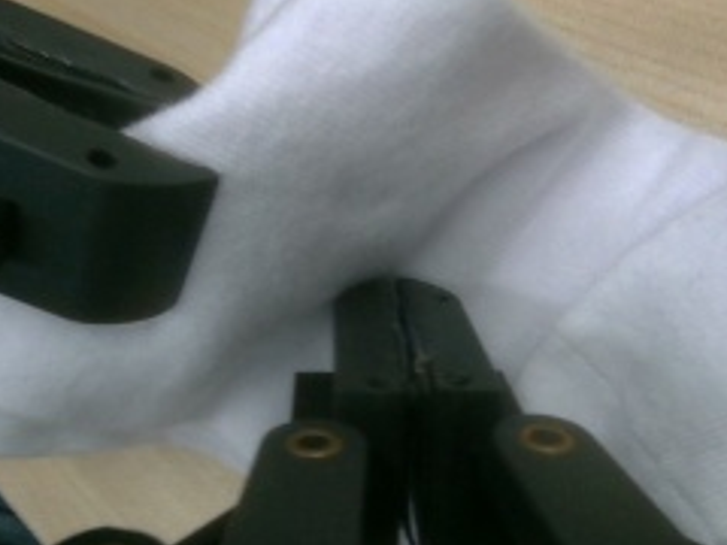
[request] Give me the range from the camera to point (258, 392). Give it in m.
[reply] Around 0.099 metres.
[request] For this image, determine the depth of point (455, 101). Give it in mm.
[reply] Close to 87 millimetres.
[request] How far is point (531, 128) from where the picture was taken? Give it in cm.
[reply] About 8.8 centimetres.
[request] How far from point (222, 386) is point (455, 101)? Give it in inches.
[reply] About 2.1 inches apart.
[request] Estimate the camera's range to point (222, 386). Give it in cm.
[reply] It's about 9.9 centimetres away.
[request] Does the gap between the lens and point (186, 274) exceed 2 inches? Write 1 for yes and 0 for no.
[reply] 1
